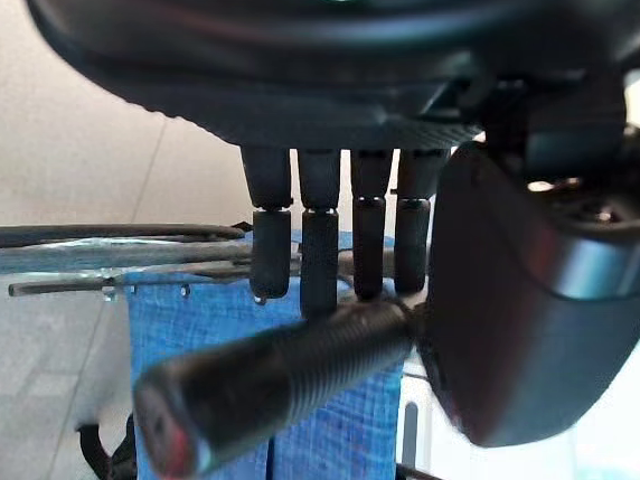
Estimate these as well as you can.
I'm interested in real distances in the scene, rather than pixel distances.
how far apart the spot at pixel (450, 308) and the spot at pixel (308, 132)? 49 millimeters
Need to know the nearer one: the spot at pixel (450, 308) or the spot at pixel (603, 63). the spot at pixel (603, 63)
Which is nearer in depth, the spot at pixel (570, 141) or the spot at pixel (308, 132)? the spot at pixel (570, 141)
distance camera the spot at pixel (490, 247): 59 millimeters
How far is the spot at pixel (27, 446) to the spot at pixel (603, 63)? 926 millimeters
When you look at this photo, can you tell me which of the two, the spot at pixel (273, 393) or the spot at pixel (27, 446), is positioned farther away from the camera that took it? the spot at pixel (27, 446)
